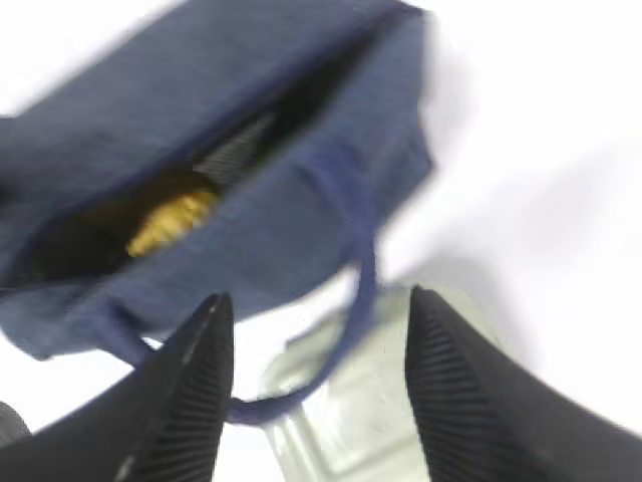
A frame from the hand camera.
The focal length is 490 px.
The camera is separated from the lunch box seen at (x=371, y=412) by 0.281 meters.
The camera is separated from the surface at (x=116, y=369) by 0.380 meters.
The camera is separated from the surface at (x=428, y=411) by 0.102 meters.
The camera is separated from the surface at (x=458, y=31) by 0.383 meters.
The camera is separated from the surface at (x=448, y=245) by 0.351 meters.
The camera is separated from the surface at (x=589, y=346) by 0.323 meters.
